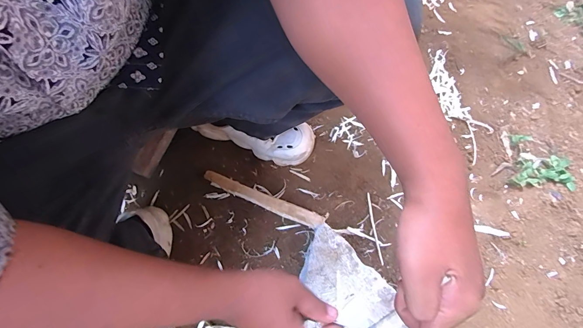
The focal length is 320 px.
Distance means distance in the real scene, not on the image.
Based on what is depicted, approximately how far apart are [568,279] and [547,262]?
0.05 m

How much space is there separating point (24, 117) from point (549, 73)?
1.05 meters

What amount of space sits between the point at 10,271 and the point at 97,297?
54 millimetres

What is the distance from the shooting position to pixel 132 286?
239 mm

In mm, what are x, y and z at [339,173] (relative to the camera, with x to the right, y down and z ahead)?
(94, 18, 614)

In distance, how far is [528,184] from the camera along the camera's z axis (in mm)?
692

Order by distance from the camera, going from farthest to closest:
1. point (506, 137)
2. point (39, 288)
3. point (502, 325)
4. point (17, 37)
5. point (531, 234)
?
point (506, 137), point (531, 234), point (502, 325), point (39, 288), point (17, 37)

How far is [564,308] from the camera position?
63.1 cm

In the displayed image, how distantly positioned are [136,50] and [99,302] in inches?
8.71

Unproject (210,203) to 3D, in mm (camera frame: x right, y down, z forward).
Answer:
(-171, 82, 663)

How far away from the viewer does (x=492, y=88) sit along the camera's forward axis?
75.8 cm

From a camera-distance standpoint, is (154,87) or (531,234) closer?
(154,87)

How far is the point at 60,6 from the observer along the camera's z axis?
0.576ft

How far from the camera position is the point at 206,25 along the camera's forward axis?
316 mm

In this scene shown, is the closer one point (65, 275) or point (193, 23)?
point (65, 275)

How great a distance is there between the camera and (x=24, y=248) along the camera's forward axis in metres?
0.20

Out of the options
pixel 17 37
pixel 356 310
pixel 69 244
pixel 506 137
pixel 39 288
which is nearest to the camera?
pixel 17 37

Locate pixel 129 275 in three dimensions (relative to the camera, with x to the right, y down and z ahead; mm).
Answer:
(-124, 85, 241)

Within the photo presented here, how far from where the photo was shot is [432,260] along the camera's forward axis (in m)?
0.23

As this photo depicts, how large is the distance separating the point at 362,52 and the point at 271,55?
0.378 feet

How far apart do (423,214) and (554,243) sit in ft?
2.10

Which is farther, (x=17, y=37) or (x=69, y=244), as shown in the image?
(x=69, y=244)

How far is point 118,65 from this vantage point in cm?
29.5
